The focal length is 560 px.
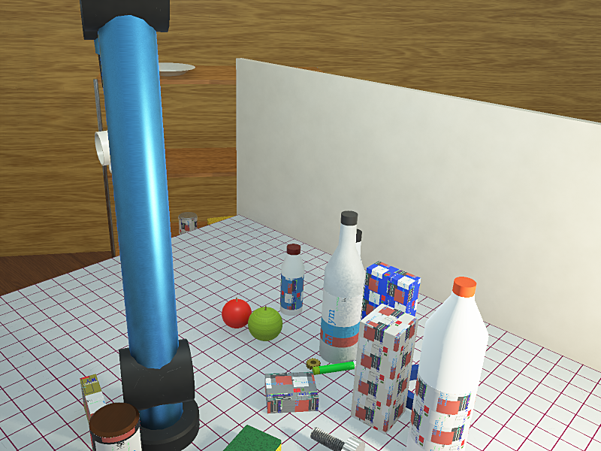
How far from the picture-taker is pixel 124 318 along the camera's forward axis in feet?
3.950

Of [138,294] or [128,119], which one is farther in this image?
[138,294]

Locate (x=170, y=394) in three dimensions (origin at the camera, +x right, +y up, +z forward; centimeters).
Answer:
(-19.3, -25.1, 83.6)

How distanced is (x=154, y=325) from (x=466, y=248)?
0.719m

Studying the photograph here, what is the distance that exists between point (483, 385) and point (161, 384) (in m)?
0.593

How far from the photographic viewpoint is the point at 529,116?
1063 millimetres

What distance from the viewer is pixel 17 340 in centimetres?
111.6

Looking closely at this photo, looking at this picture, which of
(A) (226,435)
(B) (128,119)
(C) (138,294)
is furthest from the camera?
(A) (226,435)

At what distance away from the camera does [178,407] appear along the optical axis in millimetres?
880

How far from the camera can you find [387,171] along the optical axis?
132.1 cm

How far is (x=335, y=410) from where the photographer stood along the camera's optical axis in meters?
0.973

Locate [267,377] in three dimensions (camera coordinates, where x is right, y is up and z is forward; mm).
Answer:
(-60, -271, 1003)

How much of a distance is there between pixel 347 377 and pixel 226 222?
0.764 m

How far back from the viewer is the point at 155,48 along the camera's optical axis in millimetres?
736

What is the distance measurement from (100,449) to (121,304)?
1.751ft

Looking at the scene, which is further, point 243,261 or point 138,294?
point 243,261

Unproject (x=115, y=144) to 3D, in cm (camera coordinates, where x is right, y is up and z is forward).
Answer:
(-24.4, 10.6, 74.1)

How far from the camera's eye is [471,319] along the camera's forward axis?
0.766 metres

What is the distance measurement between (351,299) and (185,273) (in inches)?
20.59

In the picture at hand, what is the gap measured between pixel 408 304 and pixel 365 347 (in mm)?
180

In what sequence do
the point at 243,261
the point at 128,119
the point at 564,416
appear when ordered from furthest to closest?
1. the point at 243,261
2. the point at 564,416
3. the point at 128,119

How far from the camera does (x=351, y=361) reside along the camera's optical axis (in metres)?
1.096

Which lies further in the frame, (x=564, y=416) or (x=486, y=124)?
(x=486, y=124)
